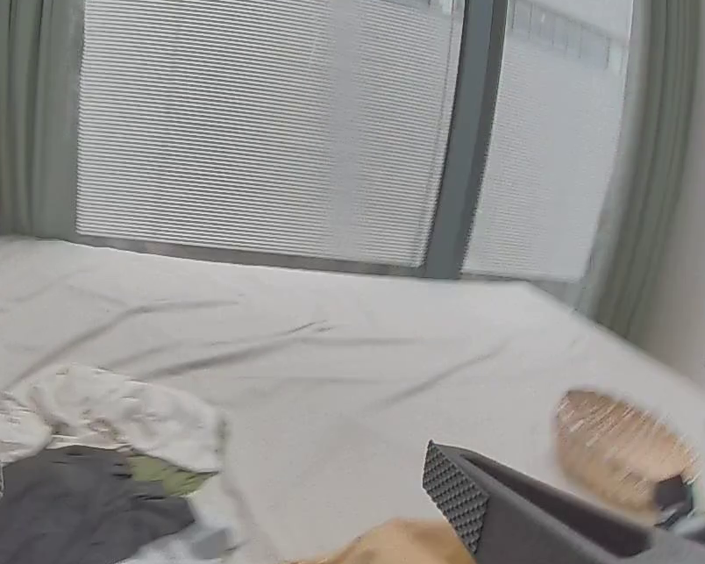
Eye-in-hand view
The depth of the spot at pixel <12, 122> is 0.98 m.
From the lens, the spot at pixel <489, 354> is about 1.16 m away.
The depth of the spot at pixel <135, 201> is 1.33 m.
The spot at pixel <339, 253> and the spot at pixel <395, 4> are 0.91 m apart.
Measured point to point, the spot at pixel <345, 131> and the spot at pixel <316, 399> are 1.04 m apart.
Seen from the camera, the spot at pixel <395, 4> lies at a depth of 1.47 m.
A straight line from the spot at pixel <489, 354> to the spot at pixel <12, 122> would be 1.44 m long.
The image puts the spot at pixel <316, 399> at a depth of 0.79 m.
